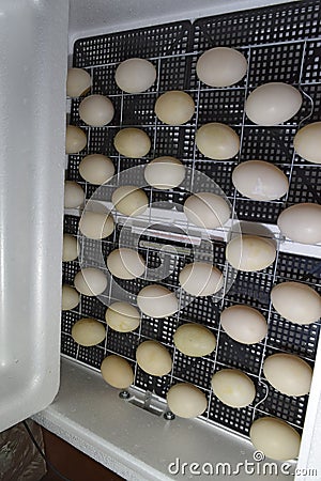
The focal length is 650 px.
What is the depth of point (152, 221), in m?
0.798
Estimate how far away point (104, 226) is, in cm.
80.4
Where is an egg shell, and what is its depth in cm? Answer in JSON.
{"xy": [273, 104], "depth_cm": 66.4}
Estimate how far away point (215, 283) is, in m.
0.731
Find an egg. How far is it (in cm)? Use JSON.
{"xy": [260, 181], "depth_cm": 67.9}
